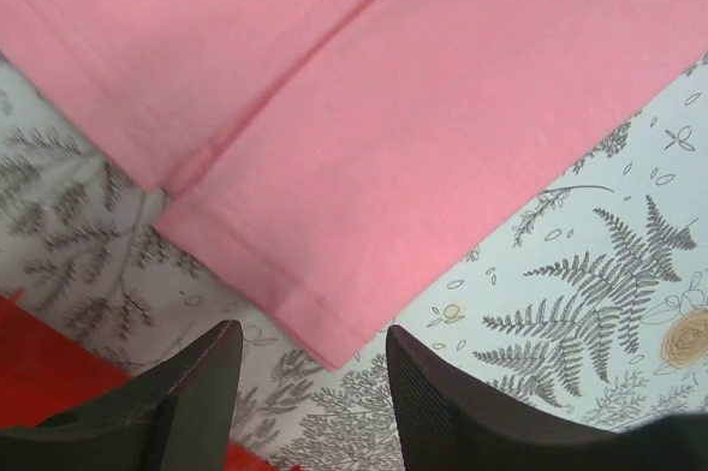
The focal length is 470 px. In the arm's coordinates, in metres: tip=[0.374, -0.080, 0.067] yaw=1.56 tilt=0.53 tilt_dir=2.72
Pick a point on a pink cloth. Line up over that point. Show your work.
Pink cloth: at (340, 138)
Going straight down, the gripper lands at: (282, 272)
Gap right in the picture ~ 0.023 m
Gap up in the picture ~ 0.052 m
Picture right, in the arm's axes = (cos(yaw), sin(yaw)) = (cos(1.56), sin(1.56)) = (0.011, 1.000)
Picture up, in the arm's axes = (-sin(yaw), cos(yaw)) = (-1.000, 0.011)
Move = gap right * picture right + gap up * picture up = 0.023 * (0.011, 1.000) + 0.052 * (-1.000, 0.011) = (-0.052, 0.024) m
Target = tip + move = (0.374, -0.080) + (-0.052, 0.024) = (0.322, -0.056) m
Length of the move = sqrt((-0.052)**2 + 0.024**2) = 0.057 m
Lined up to begin with (within 0.02 m)? 0.057 >= 0.02, so no
